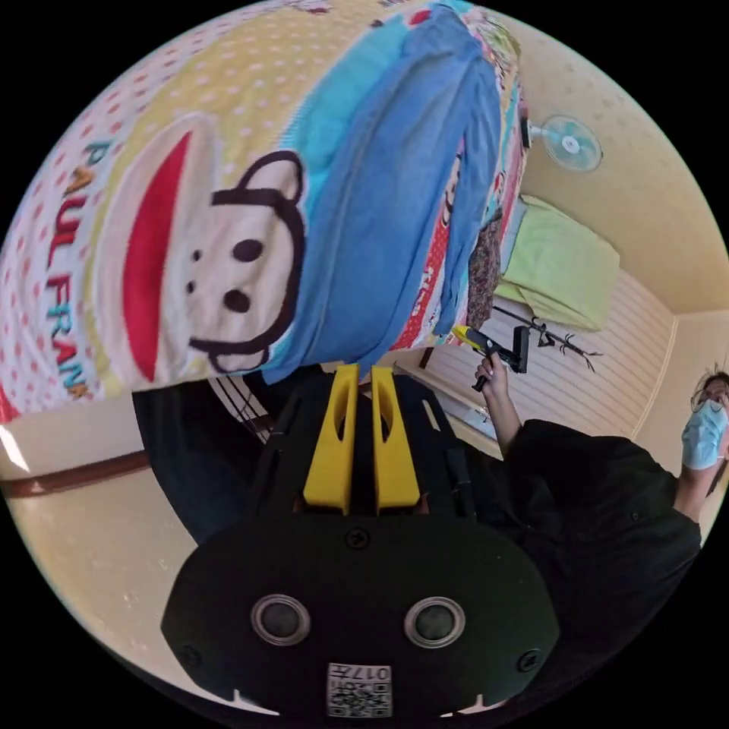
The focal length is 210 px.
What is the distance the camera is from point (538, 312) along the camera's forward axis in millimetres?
1266

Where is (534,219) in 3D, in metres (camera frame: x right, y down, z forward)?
(1.167, -1.079, 1.012)

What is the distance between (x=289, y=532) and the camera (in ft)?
0.15

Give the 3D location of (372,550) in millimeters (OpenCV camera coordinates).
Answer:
(1, 46, 43)

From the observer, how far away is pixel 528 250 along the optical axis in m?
1.10

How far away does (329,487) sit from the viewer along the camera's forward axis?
0.06m

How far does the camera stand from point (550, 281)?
1075 millimetres

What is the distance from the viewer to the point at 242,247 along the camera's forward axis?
11.4 centimetres

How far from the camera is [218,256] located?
0.11 meters

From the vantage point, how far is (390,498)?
61mm

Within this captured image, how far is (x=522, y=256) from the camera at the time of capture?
1.12m

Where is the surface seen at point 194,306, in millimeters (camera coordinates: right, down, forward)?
(-117, -43, 109)

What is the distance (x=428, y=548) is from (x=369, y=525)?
1.7 cm

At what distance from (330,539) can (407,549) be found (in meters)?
0.02

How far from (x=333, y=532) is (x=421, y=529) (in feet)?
0.08
